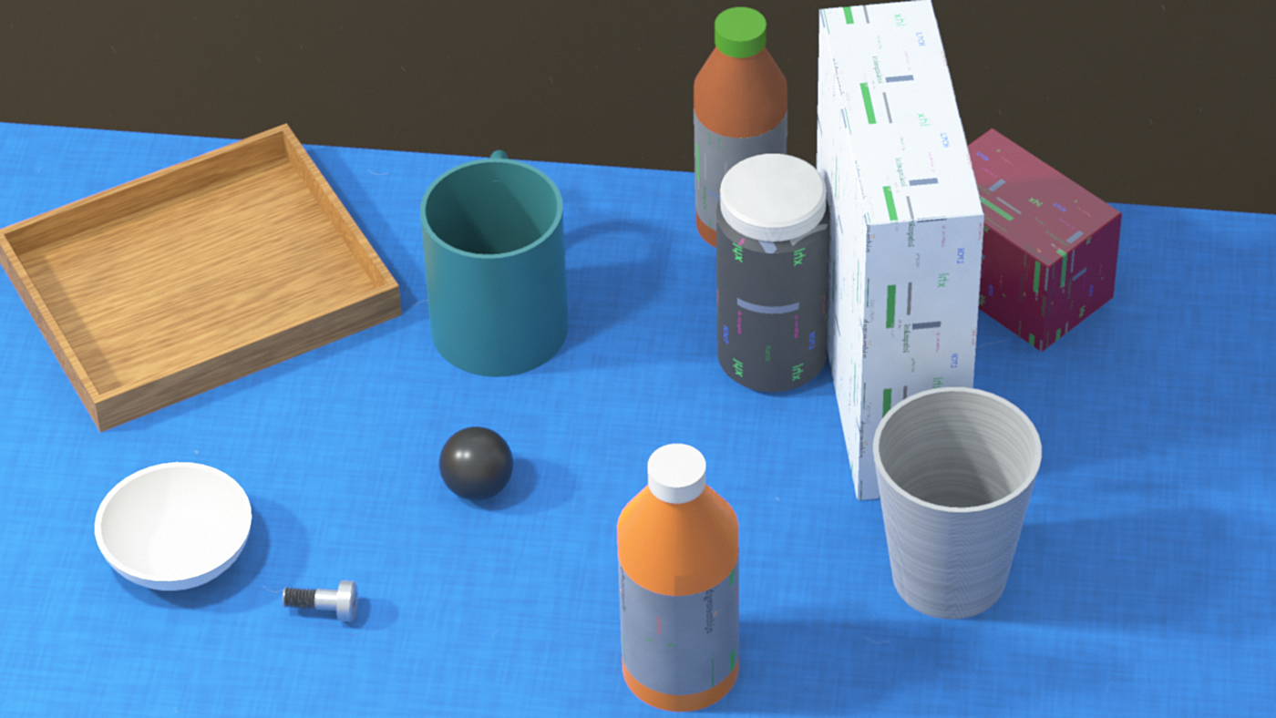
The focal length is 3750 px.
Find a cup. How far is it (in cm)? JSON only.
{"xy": [954, 470], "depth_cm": 210.4}
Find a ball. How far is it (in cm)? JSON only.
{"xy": [476, 463], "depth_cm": 213.2}
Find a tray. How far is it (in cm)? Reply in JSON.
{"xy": [196, 276], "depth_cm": 228.7}
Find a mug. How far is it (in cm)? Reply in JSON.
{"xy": [495, 292], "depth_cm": 217.6}
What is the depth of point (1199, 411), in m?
2.20
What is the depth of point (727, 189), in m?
2.13
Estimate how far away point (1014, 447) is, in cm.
206.9
